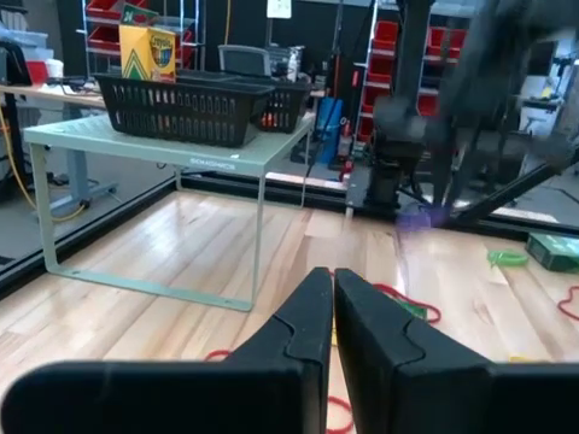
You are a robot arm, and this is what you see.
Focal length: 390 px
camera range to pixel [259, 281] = 445 mm.
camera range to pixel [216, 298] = 404 mm.
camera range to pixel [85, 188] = 2598 mm.
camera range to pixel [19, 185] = 2427 mm.
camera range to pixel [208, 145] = 375 mm.
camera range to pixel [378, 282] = 467 mm.
